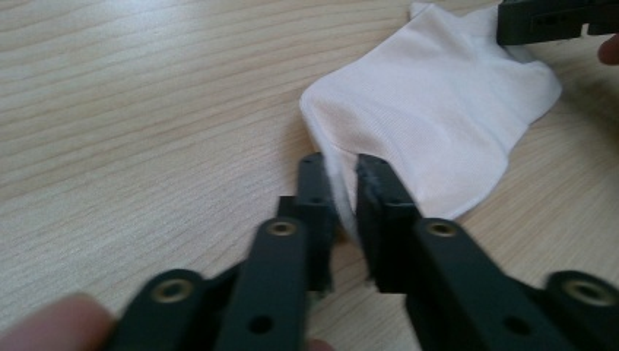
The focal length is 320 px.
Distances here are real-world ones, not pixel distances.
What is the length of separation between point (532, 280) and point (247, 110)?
12.7 centimetres

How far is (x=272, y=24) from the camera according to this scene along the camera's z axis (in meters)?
0.15

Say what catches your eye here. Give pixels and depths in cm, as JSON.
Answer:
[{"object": "white fabric", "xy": [429, 116], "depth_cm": 14.9}]

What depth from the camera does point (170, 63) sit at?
12.3cm

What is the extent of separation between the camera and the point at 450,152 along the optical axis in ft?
0.47

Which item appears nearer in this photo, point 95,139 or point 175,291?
point 175,291

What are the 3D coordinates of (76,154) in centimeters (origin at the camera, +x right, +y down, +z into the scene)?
(-7.3, -0.7, 9.8)

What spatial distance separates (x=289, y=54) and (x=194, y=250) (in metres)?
0.09

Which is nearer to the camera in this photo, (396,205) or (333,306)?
(396,205)

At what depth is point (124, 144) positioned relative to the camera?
104 mm

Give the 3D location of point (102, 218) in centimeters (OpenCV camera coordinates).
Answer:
(-6.1, 1.3, 9.2)

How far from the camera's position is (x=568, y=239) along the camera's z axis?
0.464 ft

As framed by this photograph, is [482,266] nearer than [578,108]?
Yes

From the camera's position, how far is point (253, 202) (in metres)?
0.11

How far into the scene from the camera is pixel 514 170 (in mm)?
150

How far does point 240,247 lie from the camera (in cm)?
10.0

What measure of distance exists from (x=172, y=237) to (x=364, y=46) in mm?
127
